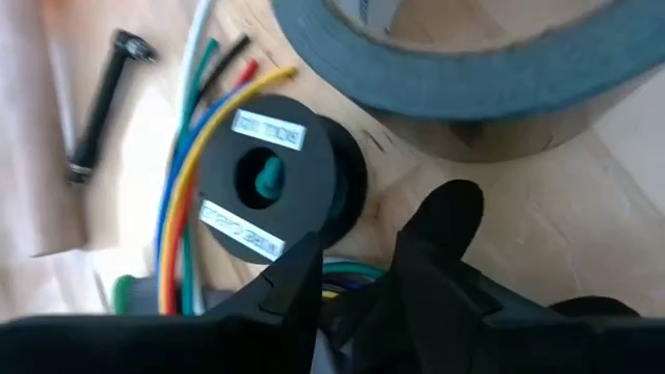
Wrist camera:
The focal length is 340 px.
Operator: gripper axis vs the point at (276, 187): inside 2 centimeters? Answer yes or no.
Robot: no
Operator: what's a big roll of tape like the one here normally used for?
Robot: It's used for sticking, sealing or patching things together.
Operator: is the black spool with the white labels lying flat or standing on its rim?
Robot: lying flat, or nearly so
Operator: Vertical misalignment, gripper frame, to the grey tape roll at (469, 62): how much and which way? Round it.
Robot: up: 6 centimeters
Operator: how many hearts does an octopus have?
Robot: three
Operator: How far must I push the gripper forward so the fingertips line up with the point at (276, 187)? Round it.
Robot: 3 centimeters
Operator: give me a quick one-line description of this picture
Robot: A dark gripper reaches over a wooden surface holding a black labelled spool, a bundle of coloured wires, a large roll of tape and a black tool-like item.
